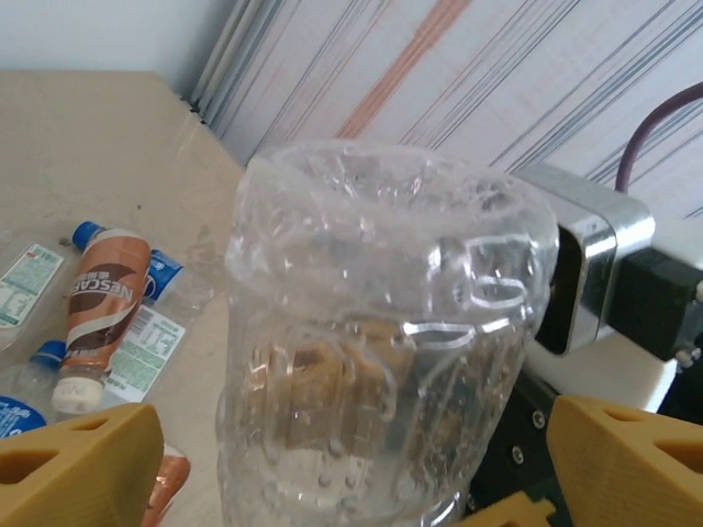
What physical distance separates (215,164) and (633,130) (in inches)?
23.28

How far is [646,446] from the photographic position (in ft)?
0.22

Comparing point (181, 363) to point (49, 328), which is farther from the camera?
point (181, 363)

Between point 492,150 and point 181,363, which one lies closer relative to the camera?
point 181,363

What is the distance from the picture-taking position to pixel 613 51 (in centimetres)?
50.3

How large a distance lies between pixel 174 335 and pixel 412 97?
463 mm

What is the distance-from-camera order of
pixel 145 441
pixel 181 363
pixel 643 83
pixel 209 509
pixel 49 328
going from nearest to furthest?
pixel 145 441 → pixel 49 328 → pixel 209 509 → pixel 181 363 → pixel 643 83

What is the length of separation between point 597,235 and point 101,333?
0.37 m

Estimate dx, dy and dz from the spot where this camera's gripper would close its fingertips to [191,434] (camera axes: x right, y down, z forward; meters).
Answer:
(-0.156, 0.139, 0.330)

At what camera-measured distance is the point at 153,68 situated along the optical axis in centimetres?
73.8

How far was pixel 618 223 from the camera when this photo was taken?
0.10 meters

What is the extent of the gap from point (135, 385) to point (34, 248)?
148 millimetres

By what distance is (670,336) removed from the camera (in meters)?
0.10

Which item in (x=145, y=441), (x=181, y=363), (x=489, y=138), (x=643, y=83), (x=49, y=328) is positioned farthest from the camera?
(x=489, y=138)

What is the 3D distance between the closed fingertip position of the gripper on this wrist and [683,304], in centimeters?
7.9

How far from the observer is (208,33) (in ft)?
2.44

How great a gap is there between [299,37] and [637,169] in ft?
1.71

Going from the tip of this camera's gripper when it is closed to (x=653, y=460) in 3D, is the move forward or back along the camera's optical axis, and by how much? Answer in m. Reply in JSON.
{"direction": "back", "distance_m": 0.032}

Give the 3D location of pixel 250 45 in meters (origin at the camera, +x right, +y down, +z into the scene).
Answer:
(-0.163, -0.365, 0.722)

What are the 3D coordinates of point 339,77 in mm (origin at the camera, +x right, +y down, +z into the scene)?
(-11, -288, 671)

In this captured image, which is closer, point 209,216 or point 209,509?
point 209,509

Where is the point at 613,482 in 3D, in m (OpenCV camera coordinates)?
(0.044, 0.037, 0.070)

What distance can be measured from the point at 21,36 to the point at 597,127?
2.433ft

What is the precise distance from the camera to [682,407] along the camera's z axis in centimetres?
15.8

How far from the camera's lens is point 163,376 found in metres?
0.44

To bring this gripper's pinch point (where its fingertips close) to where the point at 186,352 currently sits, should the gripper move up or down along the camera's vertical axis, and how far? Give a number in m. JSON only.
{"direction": "down", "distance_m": 0.068}

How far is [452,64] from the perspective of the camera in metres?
0.59
